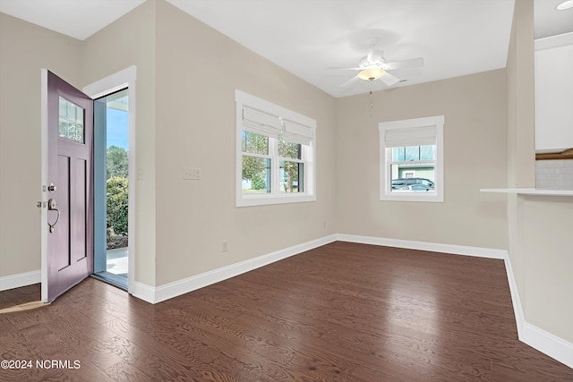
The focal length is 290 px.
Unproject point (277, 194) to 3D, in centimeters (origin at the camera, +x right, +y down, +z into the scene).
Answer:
(-14, 5, 437)

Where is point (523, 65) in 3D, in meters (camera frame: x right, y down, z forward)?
(1.85, -0.98, 2.30)

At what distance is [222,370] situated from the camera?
1690 mm

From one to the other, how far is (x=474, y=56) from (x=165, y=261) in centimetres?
462

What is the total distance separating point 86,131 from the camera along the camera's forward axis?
10.8ft

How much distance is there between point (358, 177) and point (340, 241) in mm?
1294

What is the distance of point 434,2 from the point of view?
2818mm

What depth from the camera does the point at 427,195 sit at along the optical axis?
199 inches

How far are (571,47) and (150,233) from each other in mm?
4370

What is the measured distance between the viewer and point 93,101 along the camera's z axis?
340 cm

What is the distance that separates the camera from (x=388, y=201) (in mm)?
5348

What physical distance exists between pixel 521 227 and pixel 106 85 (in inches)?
160

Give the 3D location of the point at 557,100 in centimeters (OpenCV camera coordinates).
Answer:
(261, -87, 283)

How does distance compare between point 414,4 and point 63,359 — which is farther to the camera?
point 414,4

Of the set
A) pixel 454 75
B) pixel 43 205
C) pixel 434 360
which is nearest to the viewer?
pixel 434 360

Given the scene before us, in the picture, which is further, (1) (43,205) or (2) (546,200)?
(1) (43,205)

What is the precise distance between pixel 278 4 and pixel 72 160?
2.60m

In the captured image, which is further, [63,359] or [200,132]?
[200,132]

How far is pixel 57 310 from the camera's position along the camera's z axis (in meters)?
2.48

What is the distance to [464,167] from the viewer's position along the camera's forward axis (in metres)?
4.67

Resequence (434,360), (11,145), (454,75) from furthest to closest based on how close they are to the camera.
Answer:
(454,75)
(11,145)
(434,360)

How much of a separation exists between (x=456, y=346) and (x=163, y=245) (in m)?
2.47

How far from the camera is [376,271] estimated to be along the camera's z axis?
3.73 m
